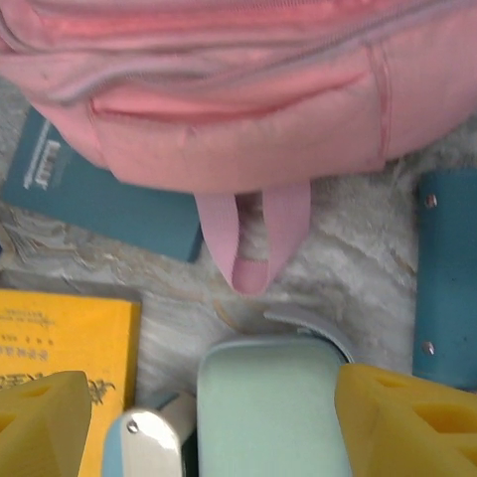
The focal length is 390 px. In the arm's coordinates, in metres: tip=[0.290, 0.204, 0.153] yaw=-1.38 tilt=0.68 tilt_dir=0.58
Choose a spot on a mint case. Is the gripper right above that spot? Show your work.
Mint case: pixel (270, 412)
Where the gripper would land: (271, 347)
Gap right in the image ≈ 0.000 m
Gap up in the image ≈ -0.028 m
Image right, in the arm's axes = (cos(yaw), sin(yaw)) = (cos(-1.38), sin(-1.38)) = (0.190, -0.982)
Image up, in the arm's axes = (-sin(yaw), cos(yaw)) = (0.982, 0.190)
Move = gap right · image right + gap up · image up = 0.000 · (0.190, -0.982) + (-0.028) · (0.982, 0.190) = (-0.027, -0.005) m
Target = tip + move = (0.290, 0.204) + (-0.027, -0.005) = (0.263, 0.199) m
Length of the move = √((-0.027)² + (-0.005)²) = 0.027 m
Lined up (within 0.02 m)? 0.027 ≥ 0.02, so no
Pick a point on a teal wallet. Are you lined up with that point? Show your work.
Teal wallet: pixel (469, 278)
Where the gripper would land: (271, 347)
Gap right in the image ≈ 0.093 m
Gap up in the image ≈ 0.030 m
Image right, in the arm's axes = (cos(yaw), sin(yaw)) = (cos(-1.38), sin(-1.38)) = (0.190, -0.982)
Image up, in the arm's axes = (-sin(yaw), cos(yaw)) = (0.982, 0.190)
Move = gap right · image right + gap up · image up = 0.093 · (0.190, -0.982) + 0.030 · (0.982, 0.190) = (0.047, -0.086) m
Target = tip + move = (0.290, 0.204) + (0.047, -0.086) = (0.337, 0.118) m
Length of the move = √(0.047² + (-0.086)²) = 0.098 m
Lined up (within 0.02 m)? 0.098 ≥ 0.02, so no
